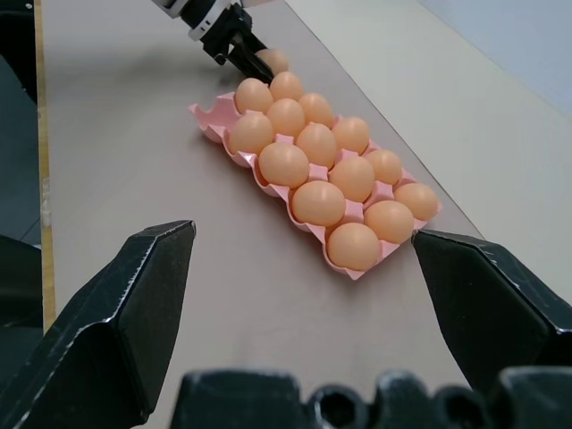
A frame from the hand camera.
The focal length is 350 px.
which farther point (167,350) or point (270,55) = point (270,55)
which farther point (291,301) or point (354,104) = point (354,104)
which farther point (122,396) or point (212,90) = point (212,90)
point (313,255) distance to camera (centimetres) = 29.5
